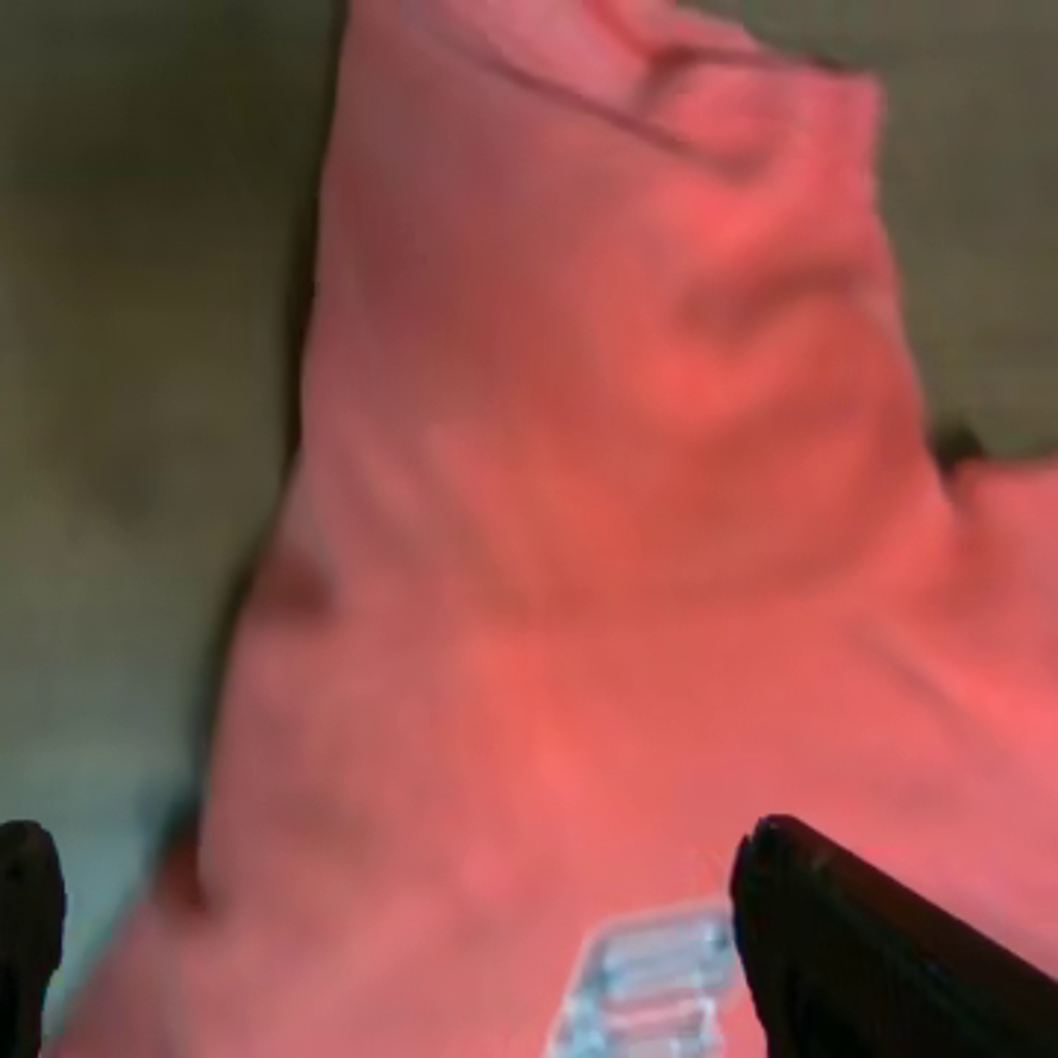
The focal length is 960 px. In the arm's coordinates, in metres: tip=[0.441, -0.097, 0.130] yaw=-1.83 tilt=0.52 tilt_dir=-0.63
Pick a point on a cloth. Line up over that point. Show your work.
Cloth: at (645, 615)
Where the gripper would land: (276, 687)
Error right in the picture ≈ 0.094 m
Error up in the picture ≈ 0.018 m
Picture right, in the arm's axes = (cos(yaw), sin(yaw)) = (cos(-1.83), sin(-1.83)) = (-0.256, -0.967)
Picture up, in the arm's axes = (-sin(yaw), cos(yaw)) = (0.967, -0.256)
Move = error right × picture right + error up × picture up = 0.094 × (-0.256, -0.967) + 0.018 × (0.967, -0.256) = (-0.007, -0.096) m
Target = tip + move = (0.441, -0.097) + (-0.007, -0.096) = (0.434, -0.193) m
Distance to move = √((-0.007)² + (-0.096)²) = 0.096 m
Lined up before the move (within 0.02 m)? 0.096 ≥ 0.02, so no
